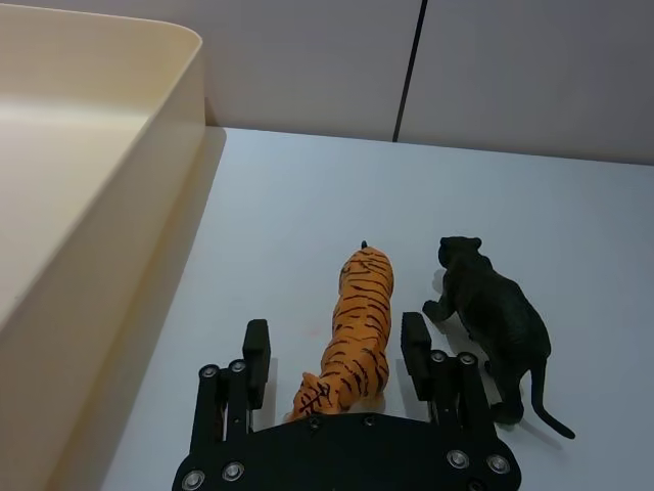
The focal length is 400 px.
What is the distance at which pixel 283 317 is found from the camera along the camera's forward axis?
21.9 cm

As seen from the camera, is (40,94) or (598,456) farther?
(40,94)

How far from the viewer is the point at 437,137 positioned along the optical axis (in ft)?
1.204

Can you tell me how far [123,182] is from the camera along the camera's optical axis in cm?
17.1

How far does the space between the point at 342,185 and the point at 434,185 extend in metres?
0.077

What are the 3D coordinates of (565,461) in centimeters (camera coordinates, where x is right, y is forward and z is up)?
(10.7, 17.7, -9.6)

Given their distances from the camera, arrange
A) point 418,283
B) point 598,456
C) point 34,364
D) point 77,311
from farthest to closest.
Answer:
point 418,283 → point 598,456 → point 77,311 → point 34,364

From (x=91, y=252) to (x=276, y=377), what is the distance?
9.9cm

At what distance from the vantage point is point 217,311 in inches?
8.58

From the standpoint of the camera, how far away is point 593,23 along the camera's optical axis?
0.293 metres

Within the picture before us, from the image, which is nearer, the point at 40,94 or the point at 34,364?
the point at 34,364

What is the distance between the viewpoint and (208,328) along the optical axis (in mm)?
210

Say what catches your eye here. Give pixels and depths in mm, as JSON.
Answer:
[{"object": "worktop", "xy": [297, 194], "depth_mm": 295}, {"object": "tiger toy", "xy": [360, 306], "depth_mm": 173}]

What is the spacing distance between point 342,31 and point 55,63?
23.0cm

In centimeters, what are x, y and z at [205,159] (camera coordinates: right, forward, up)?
(-9.4, 31.6, 6.8)

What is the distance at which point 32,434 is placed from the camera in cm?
12.9

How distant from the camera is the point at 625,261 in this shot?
27.4cm

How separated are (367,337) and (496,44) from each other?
0.265 meters
